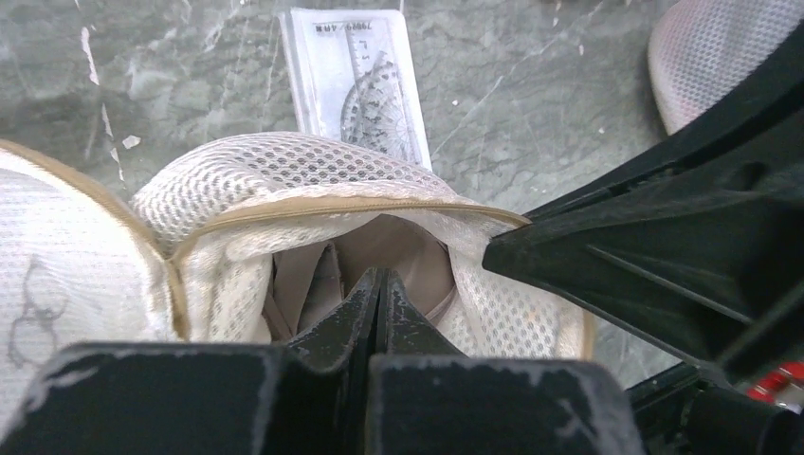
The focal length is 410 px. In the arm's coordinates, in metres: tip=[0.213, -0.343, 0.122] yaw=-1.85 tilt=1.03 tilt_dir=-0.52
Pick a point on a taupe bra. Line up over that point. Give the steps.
Taupe bra: pixel (402, 251)
Where the gripper would land: (344, 275)
Offset right in the image ≈ 0.024 m
Offset up in the image ≈ 0.011 m
Image right, in the arm's axes = (cos(yaw), sin(yaw)) = (cos(-1.85), sin(-1.85)) = (-0.276, -0.961)
Image up, in the arm's axes = (-sin(yaw), cos(yaw)) = (0.961, -0.276)
Move = offset right × image right + offset up × image up = 0.024 × (-0.276, -0.961) + 0.011 × (0.961, -0.276) = (0.004, -0.026) m
Goal = tip + move = (0.213, -0.343) + (0.004, -0.026) = (0.217, -0.369) m
Distance to move = √(0.004² + (-0.026)²) = 0.026 m
Lined up to begin with (within 0.02 m)? 0.026 ≥ 0.02, so no
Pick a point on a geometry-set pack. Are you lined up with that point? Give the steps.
Geometry-set pack: pixel (356, 85)
Where the gripper would land: (344, 275)
Offset right in the image ≈ 0.016 m
Offset up in the image ≈ 0.120 m
Image right, in the arm's axes = (cos(yaw), sin(yaw)) = (cos(-1.85), sin(-1.85)) = (-0.276, -0.961)
Image up, in the arm's axes = (-sin(yaw), cos(yaw)) = (0.961, -0.276)
Move = offset right × image right + offset up × image up = 0.016 × (-0.276, -0.961) + 0.120 × (0.961, -0.276) = (0.111, -0.048) m
Goal = tip + move = (0.213, -0.343) + (0.111, -0.048) = (0.324, -0.391) m
Distance to move = √(0.111² + (-0.048)²) = 0.121 m
Lined up (within 0.02 m)? 0.121 ≥ 0.02, so no
